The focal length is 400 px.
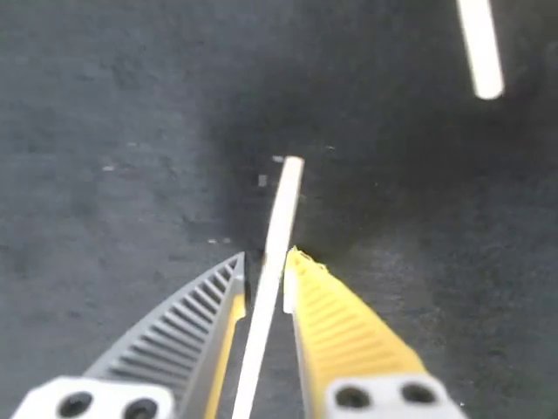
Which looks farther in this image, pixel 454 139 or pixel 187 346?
pixel 454 139

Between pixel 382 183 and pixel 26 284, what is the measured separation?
0.418 feet

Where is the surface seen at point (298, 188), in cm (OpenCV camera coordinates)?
(0.9, -0.5, 12.2)

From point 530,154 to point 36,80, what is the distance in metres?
0.144

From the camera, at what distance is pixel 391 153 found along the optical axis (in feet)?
0.384

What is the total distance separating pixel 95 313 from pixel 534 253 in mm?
152

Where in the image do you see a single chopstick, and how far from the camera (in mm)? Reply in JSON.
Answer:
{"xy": [279, 205], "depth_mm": 125}

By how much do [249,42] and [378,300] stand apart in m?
0.094

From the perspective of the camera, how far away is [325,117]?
0.372 feet

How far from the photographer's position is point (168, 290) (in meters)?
0.140

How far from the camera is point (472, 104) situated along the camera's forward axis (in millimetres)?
111

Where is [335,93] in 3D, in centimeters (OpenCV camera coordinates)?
(1.8, -3.1, 11.1)

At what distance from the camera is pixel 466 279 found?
0.439ft

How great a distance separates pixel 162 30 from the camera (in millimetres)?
107

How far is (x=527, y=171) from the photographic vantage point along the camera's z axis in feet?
0.386

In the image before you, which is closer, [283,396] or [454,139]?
[454,139]

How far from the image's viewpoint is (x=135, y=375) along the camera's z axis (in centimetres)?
8.0

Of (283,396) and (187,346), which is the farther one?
(283,396)
